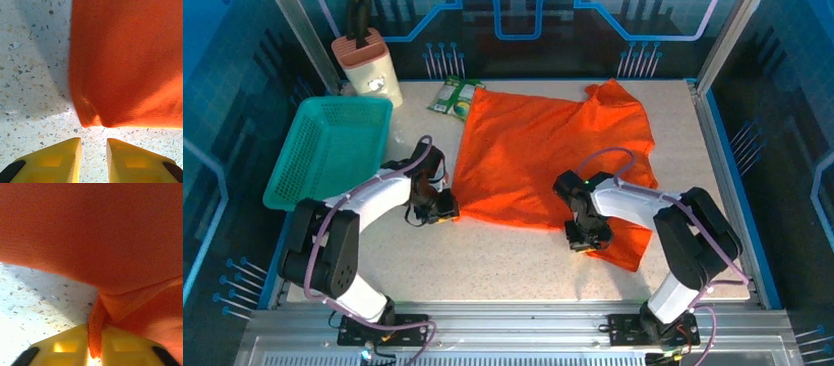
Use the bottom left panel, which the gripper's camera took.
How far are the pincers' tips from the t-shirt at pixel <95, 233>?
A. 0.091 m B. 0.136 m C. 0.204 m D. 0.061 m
D
